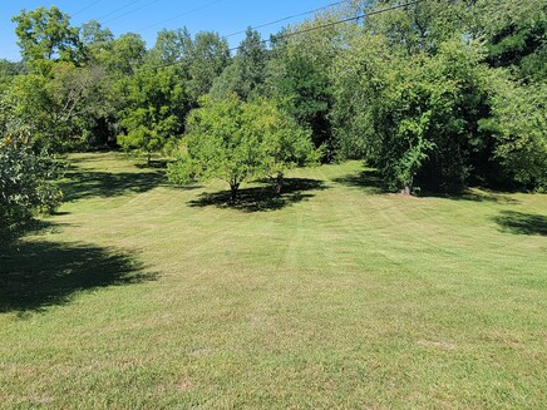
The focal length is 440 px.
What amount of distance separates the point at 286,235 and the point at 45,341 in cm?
1012

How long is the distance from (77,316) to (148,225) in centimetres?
1032

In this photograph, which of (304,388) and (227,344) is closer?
(304,388)

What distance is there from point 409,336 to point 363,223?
40.6 feet

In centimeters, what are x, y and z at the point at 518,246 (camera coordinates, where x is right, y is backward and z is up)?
(698, -1369, -111)

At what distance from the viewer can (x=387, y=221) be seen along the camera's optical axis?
729 inches

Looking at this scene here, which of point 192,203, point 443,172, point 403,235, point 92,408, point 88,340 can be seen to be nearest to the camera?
point 92,408

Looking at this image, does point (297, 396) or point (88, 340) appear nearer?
point (297, 396)

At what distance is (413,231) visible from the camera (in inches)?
650

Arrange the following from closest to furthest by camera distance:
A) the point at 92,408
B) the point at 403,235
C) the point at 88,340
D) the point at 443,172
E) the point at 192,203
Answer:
1. the point at 92,408
2. the point at 88,340
3. the point at 403,235
4. the point at 192,203
5. the point at 443,172

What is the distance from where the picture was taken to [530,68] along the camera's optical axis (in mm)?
26593

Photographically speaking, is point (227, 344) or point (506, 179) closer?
point (227, 344)

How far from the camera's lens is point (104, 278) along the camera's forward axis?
8500 millimetres

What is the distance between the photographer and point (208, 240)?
13.5 m

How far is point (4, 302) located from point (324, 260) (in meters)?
6.74

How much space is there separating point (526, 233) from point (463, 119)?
10.6 meters

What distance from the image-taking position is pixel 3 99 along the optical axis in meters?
7.48

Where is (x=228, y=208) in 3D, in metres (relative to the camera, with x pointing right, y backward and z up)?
(-2.22, -20.78, -0.11)

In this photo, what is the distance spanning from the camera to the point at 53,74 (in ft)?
86.6

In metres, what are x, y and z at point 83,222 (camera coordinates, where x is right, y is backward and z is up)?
(-7.39, -16.29, -0.65)

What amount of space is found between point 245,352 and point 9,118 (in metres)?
5.62

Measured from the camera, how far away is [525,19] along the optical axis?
88.8 ft

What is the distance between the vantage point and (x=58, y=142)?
2202 centimetres
